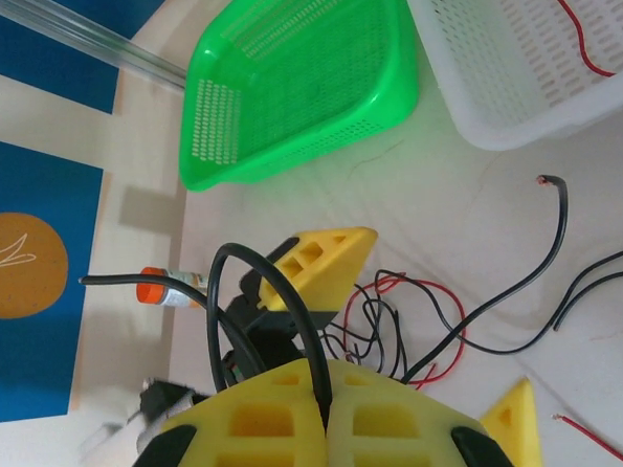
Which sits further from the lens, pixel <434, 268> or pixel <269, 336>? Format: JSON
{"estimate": "pixel <434, 268>"}
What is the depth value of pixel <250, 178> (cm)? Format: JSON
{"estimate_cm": 56.9}
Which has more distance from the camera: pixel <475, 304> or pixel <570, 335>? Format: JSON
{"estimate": "pixel <475, 304>"}
